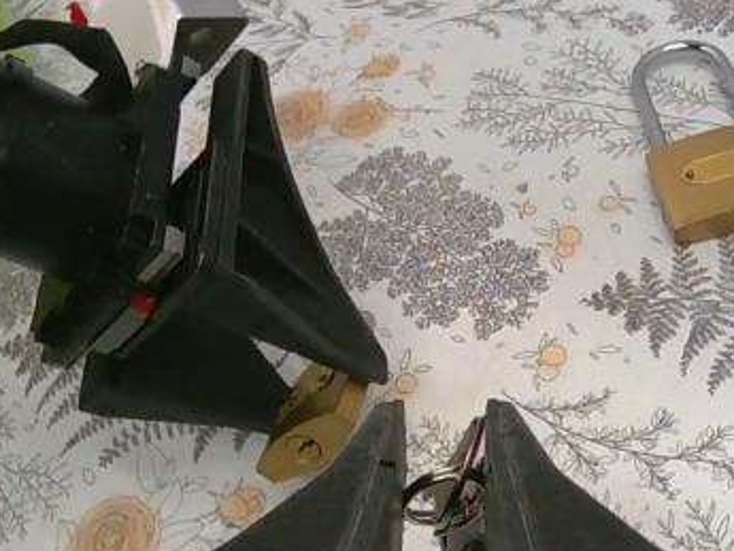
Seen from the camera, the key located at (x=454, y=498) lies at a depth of 14 cm.
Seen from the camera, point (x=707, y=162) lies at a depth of 34 cm.
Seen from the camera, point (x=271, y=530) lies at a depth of 9 cm.
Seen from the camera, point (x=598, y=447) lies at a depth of 30 cm.
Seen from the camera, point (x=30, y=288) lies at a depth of 45 cm.
